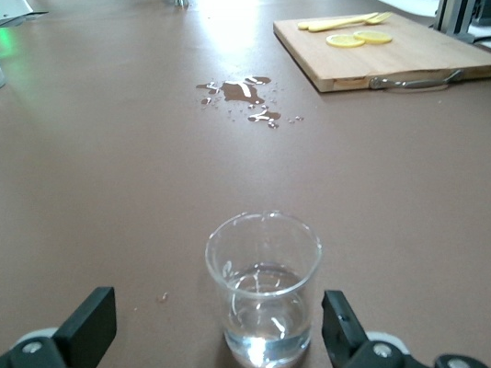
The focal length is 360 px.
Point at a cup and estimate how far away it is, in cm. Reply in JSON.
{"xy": [263, 257], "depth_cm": 21.8}
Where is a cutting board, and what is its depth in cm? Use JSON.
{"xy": [420, 52], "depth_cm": 47.8}
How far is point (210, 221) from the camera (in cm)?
25.3
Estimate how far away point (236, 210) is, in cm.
26.1
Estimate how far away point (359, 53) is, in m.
0.489
